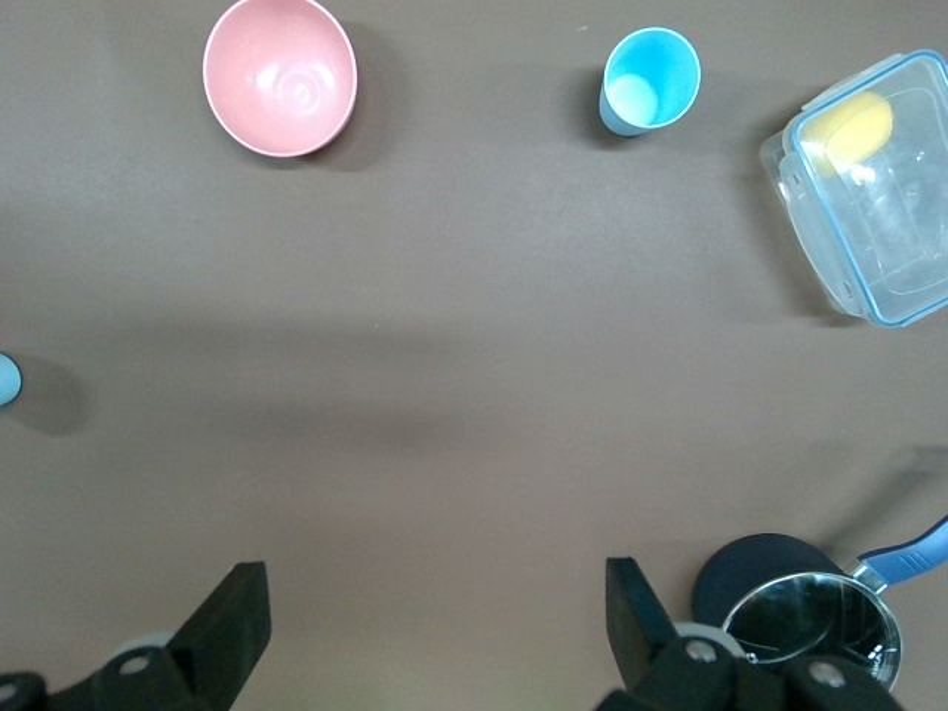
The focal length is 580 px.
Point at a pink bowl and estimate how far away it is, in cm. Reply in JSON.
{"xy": [277, 55], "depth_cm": 51.7}
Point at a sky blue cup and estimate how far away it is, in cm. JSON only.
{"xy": [653, 67], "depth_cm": 49.9}
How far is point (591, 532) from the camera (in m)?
0.604
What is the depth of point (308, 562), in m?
0.621
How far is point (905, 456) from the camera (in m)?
0.579
